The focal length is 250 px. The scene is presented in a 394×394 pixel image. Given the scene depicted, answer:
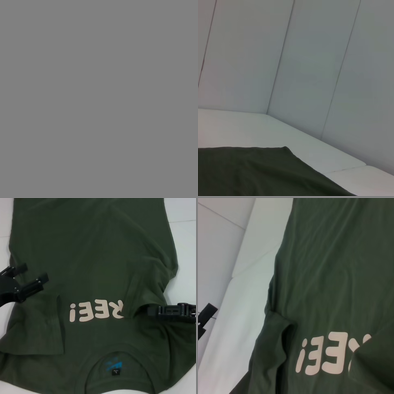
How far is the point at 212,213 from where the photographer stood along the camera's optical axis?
99.9cm

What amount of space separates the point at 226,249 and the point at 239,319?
0.436 meters

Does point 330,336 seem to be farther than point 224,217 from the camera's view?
No

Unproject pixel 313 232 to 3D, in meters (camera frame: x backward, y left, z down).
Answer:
(-0.508, -0.035, -0.130)

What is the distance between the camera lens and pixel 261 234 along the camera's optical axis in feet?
2.694

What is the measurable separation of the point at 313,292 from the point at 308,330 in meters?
0.068

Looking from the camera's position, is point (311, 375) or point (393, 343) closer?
point (393, 343)

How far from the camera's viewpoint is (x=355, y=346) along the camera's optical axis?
0.292 m

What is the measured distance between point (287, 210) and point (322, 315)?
0.430 meters

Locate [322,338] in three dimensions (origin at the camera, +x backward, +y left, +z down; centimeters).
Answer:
(-34.8, -3.7, 6.0)

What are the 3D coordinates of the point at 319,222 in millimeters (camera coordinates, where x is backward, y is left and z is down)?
(-505, -46, -149)

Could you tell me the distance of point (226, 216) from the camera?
1037mm

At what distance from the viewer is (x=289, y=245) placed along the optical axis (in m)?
0.579

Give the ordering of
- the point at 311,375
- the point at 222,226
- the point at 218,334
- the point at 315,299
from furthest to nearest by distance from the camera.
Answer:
1. the point at 222,226
2. the point at 218,334
3. the point at 315,299
4. the point at 311,375

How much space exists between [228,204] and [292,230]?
0.581 meters

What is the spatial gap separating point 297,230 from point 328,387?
38.3 cm

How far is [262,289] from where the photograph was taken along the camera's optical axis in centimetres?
63.2

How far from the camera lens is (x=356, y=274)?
34.5 cm

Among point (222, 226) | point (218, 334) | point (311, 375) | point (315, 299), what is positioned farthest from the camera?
point (222, 226)

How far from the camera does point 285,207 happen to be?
0.726 meters

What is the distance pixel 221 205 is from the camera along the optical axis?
40.57 inches

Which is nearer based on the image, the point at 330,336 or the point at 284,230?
the point at 330,336

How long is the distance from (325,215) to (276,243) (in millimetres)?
211
